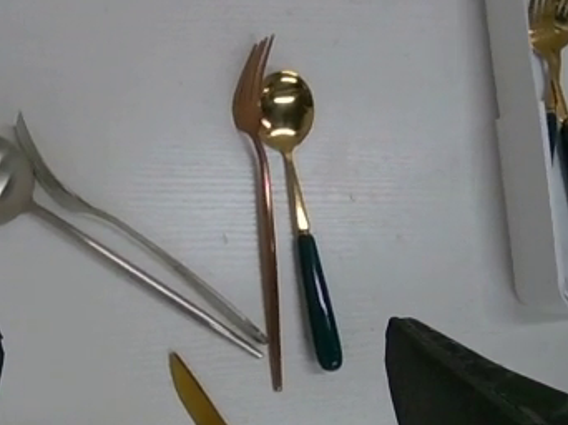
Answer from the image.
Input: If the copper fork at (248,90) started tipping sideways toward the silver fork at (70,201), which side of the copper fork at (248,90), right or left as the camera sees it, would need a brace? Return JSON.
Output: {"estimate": "left"}
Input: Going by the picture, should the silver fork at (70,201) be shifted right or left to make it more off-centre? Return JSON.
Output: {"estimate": "left"}
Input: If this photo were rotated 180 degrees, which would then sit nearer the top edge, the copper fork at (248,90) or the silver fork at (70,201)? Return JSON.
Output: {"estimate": "the silver fork"}
